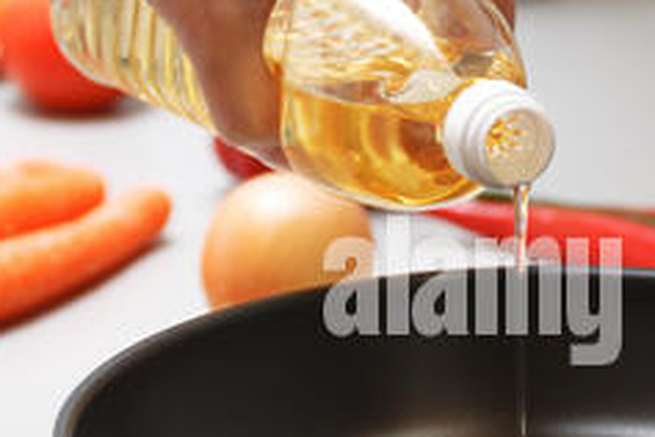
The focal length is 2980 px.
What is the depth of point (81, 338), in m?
1.214
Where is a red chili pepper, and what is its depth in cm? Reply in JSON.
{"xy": [598, 230], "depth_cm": 123.2}
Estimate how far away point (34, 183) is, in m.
1.295
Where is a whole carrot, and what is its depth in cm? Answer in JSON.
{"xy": [23, 269], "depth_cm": 123.2}
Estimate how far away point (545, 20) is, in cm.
159.2
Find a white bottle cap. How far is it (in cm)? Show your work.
Position in the image: (498, 134)
Edges: (451, 106), (545, 167)
Apparent size = sqrt((545 - 451)^2 + (167 - 106)^2) = 112 px
Actual size: about 3.2 cm
Depth = focal length * actual size / apparent size = 2980 * 3.2 / 112 = 85.1 cm
